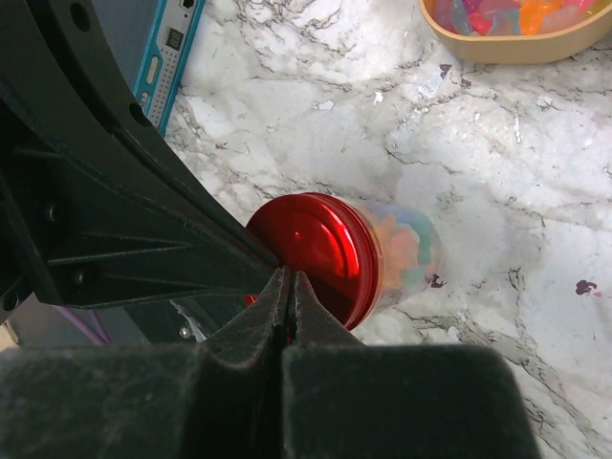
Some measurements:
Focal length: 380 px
[INFO] remaining stroke from the gripper tips to the red lid: 13 mm.
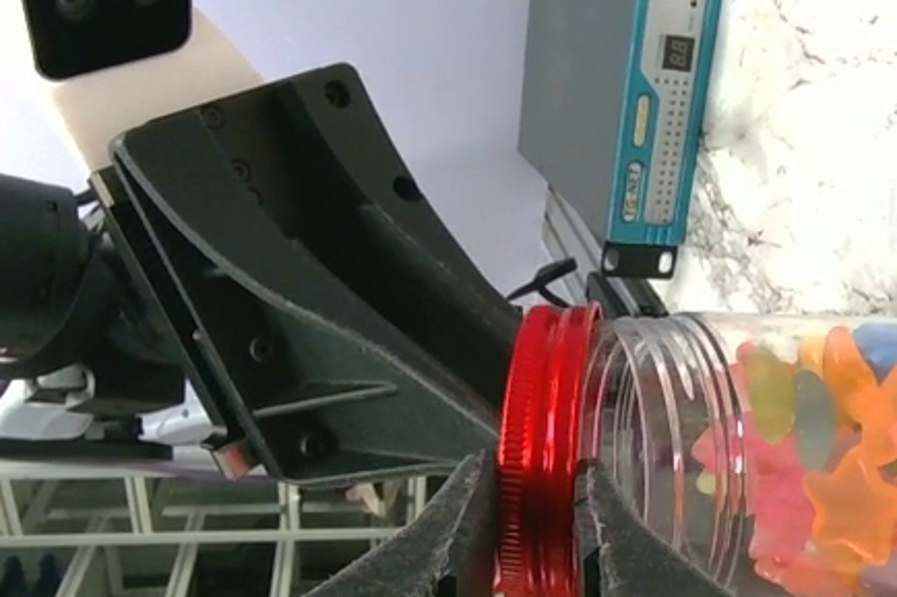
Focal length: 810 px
[INFO] remaining stroke from the gripper tips to the red lid located at column 548, row 372: 13 mm.
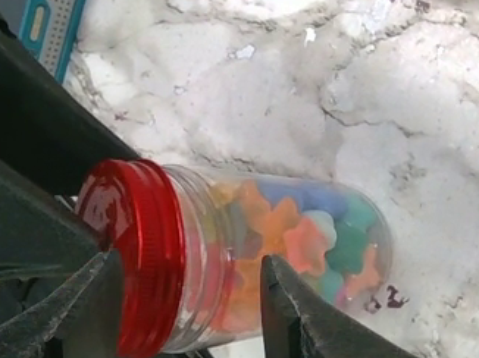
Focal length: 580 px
[INFO] remaining stroke from the gripper tips to the red lid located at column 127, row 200: 27 mm.
